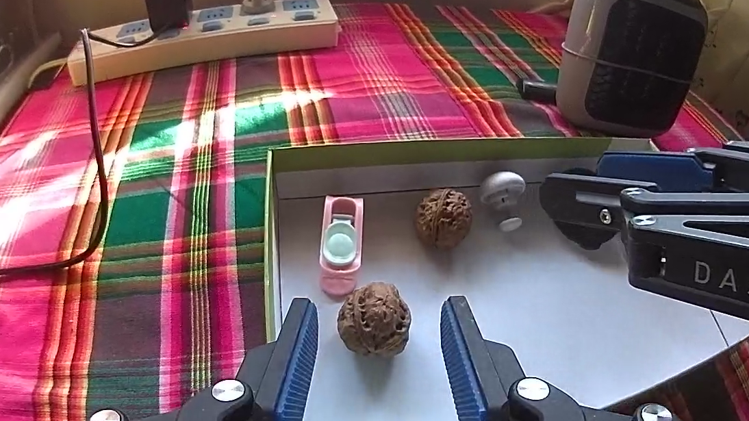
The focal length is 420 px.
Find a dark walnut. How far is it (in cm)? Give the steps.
Pixel: (375, 318)
Edge pixels: (370, 354), (377, 282)
Apparent size = √((377 − 370)² + (354 − 282)²) = 72 px
Real size ≈ 2.8 cm
Depth = focal length × real size ÷ apparent size = 420 × 2.8 ÷ 72 = 16.3 cm
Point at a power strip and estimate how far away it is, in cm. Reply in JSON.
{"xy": [215, 34], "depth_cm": 32.2}
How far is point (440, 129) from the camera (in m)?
0.284
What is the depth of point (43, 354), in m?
0.144
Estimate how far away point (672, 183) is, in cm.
15.0
